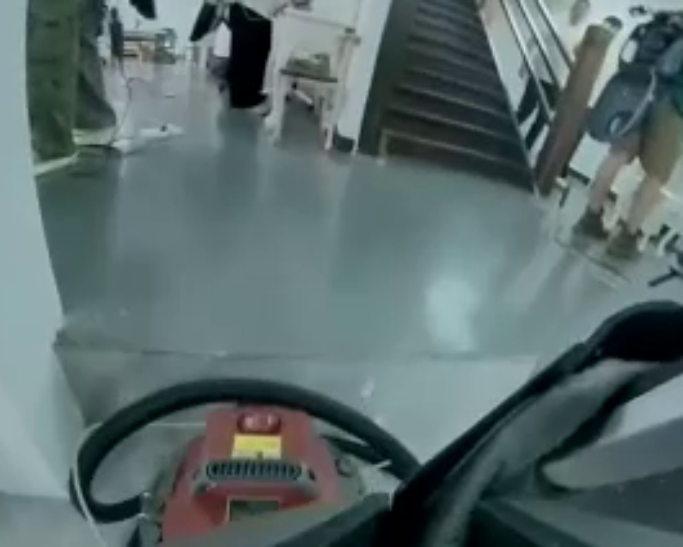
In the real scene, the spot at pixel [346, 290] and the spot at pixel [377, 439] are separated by 20.8 in, point to point.
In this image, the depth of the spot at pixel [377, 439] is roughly 21.3 in.
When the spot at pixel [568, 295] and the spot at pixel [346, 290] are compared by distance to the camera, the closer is the spot at pixel [346, 290].
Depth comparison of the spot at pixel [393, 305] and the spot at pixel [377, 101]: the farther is the spot at pixel [377, 101].
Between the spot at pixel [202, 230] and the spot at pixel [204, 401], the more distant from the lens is the spot at pixel [202, 230].
